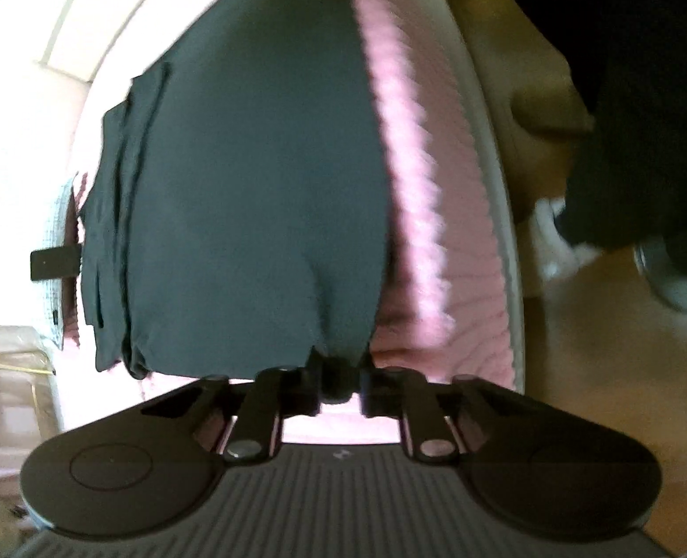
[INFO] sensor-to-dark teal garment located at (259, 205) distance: 22.8 centimeters
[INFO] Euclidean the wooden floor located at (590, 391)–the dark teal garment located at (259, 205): 68.2 centimeters
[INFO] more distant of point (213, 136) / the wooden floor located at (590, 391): the wooden floor located at (590, 391)
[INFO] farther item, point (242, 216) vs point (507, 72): point (507, 72)
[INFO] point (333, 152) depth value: 19.5 centimeters
